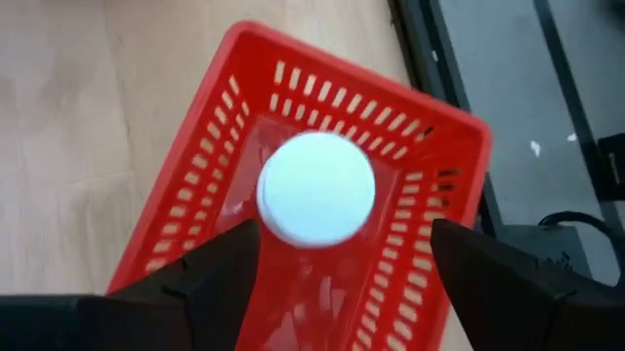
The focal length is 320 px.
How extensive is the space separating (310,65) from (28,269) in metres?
0.15

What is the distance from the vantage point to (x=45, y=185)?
0.15 metres

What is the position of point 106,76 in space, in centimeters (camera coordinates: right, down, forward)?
(-10.5, -5.1, 16.0)

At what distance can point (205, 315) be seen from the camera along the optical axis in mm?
67

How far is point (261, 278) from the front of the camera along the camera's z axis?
0.16 meters

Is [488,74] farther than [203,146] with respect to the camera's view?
Yes

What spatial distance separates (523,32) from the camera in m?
1.20

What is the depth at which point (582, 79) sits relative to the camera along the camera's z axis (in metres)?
1.23

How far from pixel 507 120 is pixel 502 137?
0.07m

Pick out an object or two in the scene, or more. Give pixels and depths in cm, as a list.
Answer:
- white pill bottle [316, 190]: 9.5 cm
- red basket [429, 136]: 14.0 cm

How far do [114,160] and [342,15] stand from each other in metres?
0.15

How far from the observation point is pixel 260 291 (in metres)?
0.16

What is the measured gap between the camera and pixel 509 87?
116.5 centimetres

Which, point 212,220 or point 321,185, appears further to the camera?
point 212,220

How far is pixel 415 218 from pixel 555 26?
153.2cm

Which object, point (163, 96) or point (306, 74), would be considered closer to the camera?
point (306, 74)

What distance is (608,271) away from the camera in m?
1.02

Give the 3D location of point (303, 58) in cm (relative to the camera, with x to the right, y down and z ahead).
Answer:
(-0.4, -4.4, 11.8)
